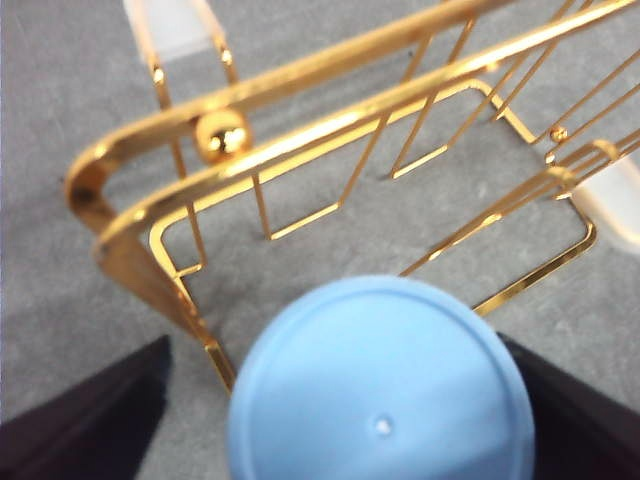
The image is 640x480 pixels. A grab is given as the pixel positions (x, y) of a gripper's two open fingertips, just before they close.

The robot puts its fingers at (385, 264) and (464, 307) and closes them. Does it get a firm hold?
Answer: No

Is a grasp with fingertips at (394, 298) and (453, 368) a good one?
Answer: No

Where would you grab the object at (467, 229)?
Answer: [[426, 228], [457, 267]]

